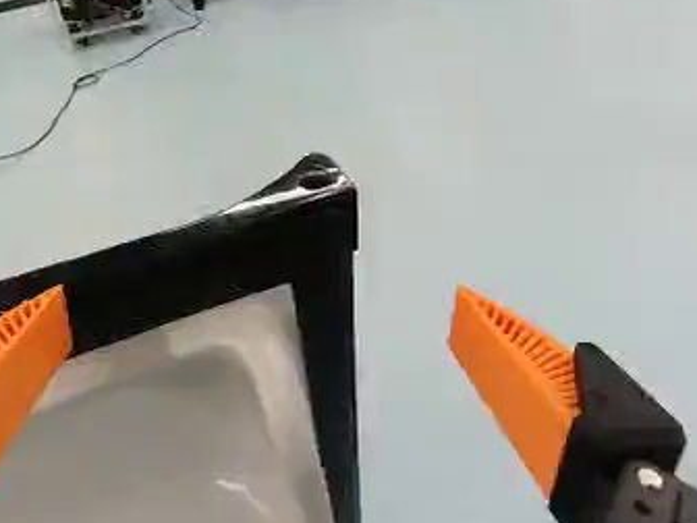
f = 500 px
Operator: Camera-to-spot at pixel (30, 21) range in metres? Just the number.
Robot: 2.75
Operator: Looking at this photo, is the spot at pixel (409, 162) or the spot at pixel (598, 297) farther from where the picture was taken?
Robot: spot at pixel (409, 162)
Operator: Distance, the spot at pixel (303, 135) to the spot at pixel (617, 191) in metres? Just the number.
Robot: 0.94
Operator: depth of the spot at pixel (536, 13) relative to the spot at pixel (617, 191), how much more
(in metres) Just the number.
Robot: 0.91
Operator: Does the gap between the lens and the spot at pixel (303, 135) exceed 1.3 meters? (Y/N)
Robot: Y
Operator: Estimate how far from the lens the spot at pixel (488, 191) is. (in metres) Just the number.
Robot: 1.49
